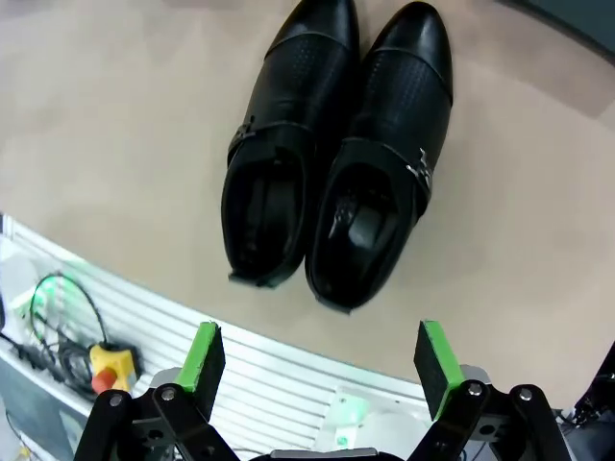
Question: Of the spot at pixel (308, 30) and the spot at pixel (31, 69), is the latter farther from the camera? Return JSON.
Answer: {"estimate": true}

Question: need distance the spot at pixel (112, 21) to the spot at pixel (309, 436)
(in inches) Return JSON.
Answer: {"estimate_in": 27.3}

Question: Need to know the nearer one: the spot at pixel (198, 247) or the spot at pixel (309, 436). Return JSON.
Answer: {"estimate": "spot at pixel (198, 247)"}

Question: Which is closest to the camera between the spot at pixel (112, 21) and the spot at pixel (266, 375)? Return JSON.
Answer: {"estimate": "spot at pixel (112, 21)"}

Question: What is the Euclidean distance between the spot at pixel (198, 247) and the spot at pixel (31, 69)? (in inches) Return JSON.
Answer: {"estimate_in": 15.7}

Question: Guess how far the spot at pixel (468, 148) is from the lens. (in inches) Return JSON.
Answer: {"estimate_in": 11.4}

Question: I need the actual distance from the spot at pixel (266, 375) to the spot at pixel (308, 30), not the on-screen one. (in inches) Return JSON.
Answer: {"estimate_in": 19.0}

